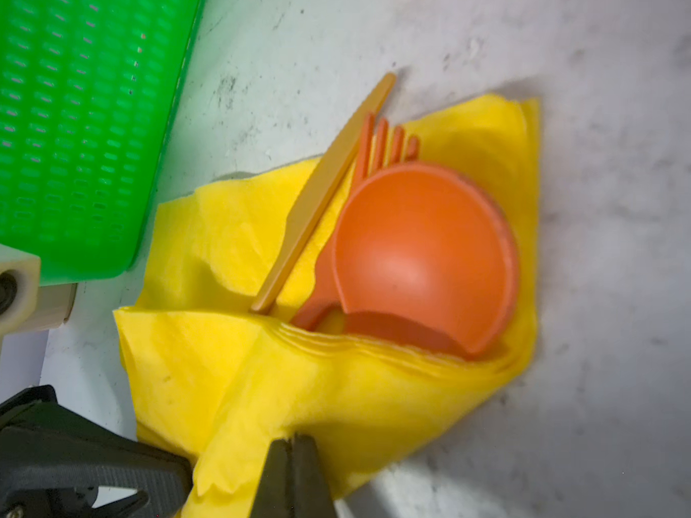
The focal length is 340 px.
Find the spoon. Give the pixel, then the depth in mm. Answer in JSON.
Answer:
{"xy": [425, 250], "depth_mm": 73}

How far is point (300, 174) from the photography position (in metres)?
0.118

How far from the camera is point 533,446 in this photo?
0.071m

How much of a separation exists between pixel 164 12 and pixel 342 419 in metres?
0.217

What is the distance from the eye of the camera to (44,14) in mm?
137

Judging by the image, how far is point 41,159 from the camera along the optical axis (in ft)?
0.513

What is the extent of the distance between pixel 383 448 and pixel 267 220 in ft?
0.260

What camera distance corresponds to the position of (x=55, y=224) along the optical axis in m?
0.172

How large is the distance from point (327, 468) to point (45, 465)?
0.111 metres

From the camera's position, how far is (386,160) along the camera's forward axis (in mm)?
83

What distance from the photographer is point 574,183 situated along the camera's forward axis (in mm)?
73

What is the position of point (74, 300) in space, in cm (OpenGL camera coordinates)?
(-30.9, -4.5, -34.4)

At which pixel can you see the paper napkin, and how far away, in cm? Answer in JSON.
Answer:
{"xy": [334, 397], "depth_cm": 8.5}

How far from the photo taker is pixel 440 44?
95 mm

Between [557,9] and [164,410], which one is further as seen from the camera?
[164,410]

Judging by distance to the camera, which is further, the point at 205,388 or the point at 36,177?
the point at 36,177

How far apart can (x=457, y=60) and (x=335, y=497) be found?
0.360 ft

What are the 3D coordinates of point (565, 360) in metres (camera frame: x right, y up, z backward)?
(0.039, -0.017, -0.070)

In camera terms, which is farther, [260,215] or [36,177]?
[36,177]
